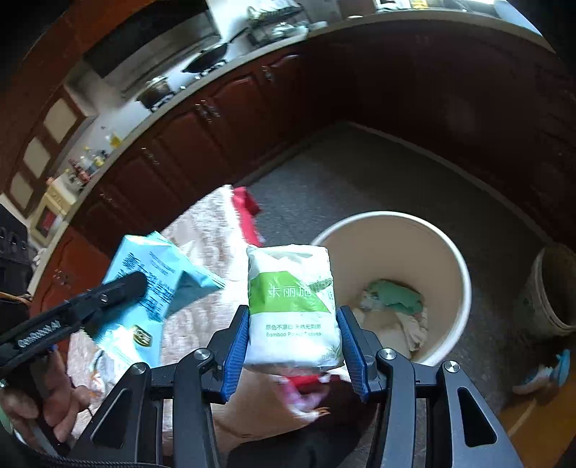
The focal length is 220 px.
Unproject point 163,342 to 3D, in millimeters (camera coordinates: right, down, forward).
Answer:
(-185, 127, 272)

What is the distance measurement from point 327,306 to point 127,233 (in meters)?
1.563

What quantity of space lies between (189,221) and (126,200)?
3.522 feet

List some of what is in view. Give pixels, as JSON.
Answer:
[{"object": "brown pot", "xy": [554, 288]}, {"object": "red wrapper", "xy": [247, 212]}]

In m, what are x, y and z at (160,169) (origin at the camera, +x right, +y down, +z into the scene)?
(-0.767, -0.513, 1.085)

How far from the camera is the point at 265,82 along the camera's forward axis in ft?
3.349

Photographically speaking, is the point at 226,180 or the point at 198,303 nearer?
the point at 198,303

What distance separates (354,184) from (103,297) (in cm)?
112.7

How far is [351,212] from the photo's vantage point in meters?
0.971

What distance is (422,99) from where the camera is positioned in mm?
676

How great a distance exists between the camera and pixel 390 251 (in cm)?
38.9

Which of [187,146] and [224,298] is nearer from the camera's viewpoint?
[224,298]

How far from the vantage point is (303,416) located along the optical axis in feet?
0.487

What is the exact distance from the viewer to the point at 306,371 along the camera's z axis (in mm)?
97

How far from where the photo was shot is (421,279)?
0.395 meters

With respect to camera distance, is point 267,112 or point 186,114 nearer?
point 186,114

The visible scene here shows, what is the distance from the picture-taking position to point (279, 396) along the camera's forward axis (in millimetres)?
139

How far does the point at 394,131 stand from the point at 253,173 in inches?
36.59
